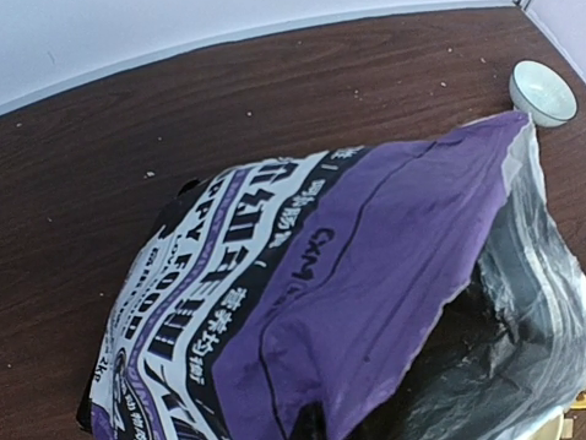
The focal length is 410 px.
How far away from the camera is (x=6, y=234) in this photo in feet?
1.287

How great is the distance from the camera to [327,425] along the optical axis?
77 millimetres

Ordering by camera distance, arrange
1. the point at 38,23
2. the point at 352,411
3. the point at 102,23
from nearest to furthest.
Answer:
the point at 352,411, the point at 38,23, the point at 102,23

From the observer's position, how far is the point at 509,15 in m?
0.654

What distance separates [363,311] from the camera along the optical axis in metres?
0.089

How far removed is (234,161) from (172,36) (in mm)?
226

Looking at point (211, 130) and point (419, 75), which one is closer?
point (211, 130)

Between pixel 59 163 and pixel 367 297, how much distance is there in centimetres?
46.0

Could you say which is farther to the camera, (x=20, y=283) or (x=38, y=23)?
(x=38, y=23)

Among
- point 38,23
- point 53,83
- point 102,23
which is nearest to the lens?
point 38,23

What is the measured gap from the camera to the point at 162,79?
49.8 centimetres

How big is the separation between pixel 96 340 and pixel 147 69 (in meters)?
0.346

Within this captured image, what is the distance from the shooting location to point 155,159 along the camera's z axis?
447mm

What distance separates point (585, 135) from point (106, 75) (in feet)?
2.388

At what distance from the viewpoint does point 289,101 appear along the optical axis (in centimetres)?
49.8

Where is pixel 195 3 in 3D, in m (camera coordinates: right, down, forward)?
(-0.134, -0.286, 0.488)

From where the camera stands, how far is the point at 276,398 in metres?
0.094

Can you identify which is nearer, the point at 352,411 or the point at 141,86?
the point at 352,411

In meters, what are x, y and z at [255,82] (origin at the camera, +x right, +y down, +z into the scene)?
(-0.049, -0.174, 0.506)

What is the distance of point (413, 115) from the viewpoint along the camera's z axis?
0.508 m

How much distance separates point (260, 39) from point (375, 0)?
0.216m

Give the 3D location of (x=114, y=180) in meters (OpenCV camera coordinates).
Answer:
(-0.200, -0.043, 0.432)

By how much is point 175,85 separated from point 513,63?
53.3 cm
